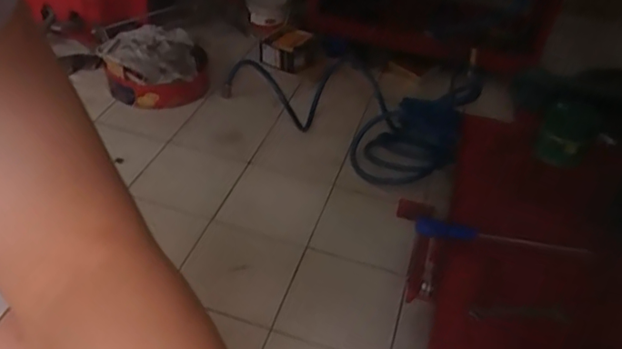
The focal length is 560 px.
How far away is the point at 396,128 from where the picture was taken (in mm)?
1281

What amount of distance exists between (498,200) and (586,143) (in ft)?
0.557

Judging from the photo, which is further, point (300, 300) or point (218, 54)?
point (218, 54)

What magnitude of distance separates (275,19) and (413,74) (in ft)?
1.265

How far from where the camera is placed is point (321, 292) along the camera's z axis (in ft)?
3.307

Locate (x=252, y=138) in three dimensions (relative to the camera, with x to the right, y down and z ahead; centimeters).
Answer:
(-13.2, -8.1, 124.9)

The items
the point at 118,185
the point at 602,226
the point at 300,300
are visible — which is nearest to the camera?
the point at 118,185

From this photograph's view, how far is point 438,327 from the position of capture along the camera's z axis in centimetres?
75.8

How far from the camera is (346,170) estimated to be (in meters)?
1.189

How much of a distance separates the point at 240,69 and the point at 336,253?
1.585ft

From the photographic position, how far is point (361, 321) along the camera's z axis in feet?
3.116

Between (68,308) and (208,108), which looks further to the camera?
(208,108)

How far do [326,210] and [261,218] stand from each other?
0.143 meters

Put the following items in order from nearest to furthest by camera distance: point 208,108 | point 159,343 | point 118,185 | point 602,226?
point 159,343 → point 118,185 → point 602,226 → point 208,108

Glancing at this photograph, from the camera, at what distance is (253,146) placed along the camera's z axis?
1230mm

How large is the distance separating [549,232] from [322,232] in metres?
0.407

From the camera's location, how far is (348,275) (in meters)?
1.010

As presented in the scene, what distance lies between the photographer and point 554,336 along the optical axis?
713mm

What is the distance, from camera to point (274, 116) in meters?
1.243

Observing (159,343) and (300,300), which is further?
(300,300)

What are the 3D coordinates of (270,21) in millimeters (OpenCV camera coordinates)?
(-105, -396, 1437)

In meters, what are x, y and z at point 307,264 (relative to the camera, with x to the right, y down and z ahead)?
(-0.006, 0.171, 1.049)

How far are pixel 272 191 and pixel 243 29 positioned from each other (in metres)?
0.546
